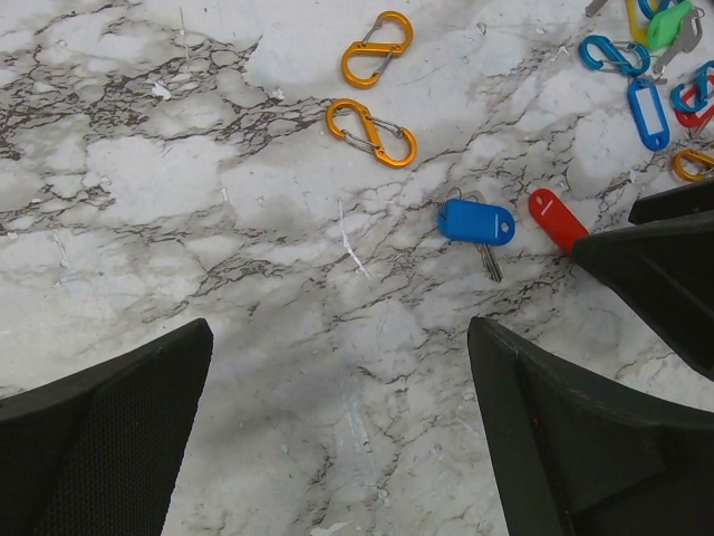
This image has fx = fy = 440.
- Is the orange clip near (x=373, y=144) currently positioned right of the claw? Yes or no?
- Yes.
- Which object has the larger distance to the gripper's fingertips, the green tag or the red-tagged key near (x=559, y=222)?
- The green tag.
- Is the blue-tagged key near (x=464, y=220) positioned to the right of the end effector? Yes or no?
- Yes.
